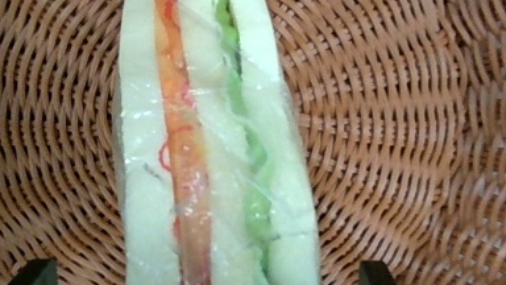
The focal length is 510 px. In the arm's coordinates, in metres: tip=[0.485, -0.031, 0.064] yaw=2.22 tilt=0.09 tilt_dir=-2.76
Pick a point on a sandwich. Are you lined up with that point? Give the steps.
Sandwich: at (220, 231)
Spot straight below the gripper: (212, 268)
Gap right in the picture ≈ 0.005 m
Gap up in the picture ≈ 0.023 m
Picture right, in the arm's axes = (cos(yaw), sin(yaw)) = (cos(2.22), sin(2.22)) = (-0.605, 0.797)
Picture up, in the arm's axes = (-sin(yaw), cos(yaw)) = (-0.797, -0.605)
Move = gap right · picture right + gap up · picture up = 0.005 · (-0.605, 0.797) + 0.023 · (-0.797, -0.605) = (-0.021, -0.010) m
New position = tip + move = (0.485, -0.031) + (-0.021, -0.010) = (0.464, -0.041) m
Length of the move = √((-0.021)² + (-0.010)²) = 0.023 m
Lined up (within 0.02 m)? 0.023 ≥ 0.02, so no
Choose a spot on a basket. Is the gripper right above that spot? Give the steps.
Basket: at (459, 46)
Spot straight below the gripper: (212, 268)
Gap right in the picture ≈ 0.102 m
Gap up in the picture ≈ 0.071 m
Picture right, in the arm's axes = (cos(yaw), sin(yaw)) = (cos(2.22), sin(2.22)) = (-0.605, 0.797)
Picture up, in the arm's axes = (-sin(yaw), cos(yaw)) = (-0.797, -0.605)
Move = gap right · picture right + gap up · picture up = 0.102 · (-0.605, 0.797) + 0.071 · (-0.797, -0.605) = (-0.118, 0.038) m
New position = tip + move = (0.485, -0.031) + (-0.118, 0.038) = (0.367, 0.007) m
Length of the move = √((-0.118)² + 0.038²) = 0.124 m
Lined up (within 0.02 m)? 0.124 ≥ 0.02, so no
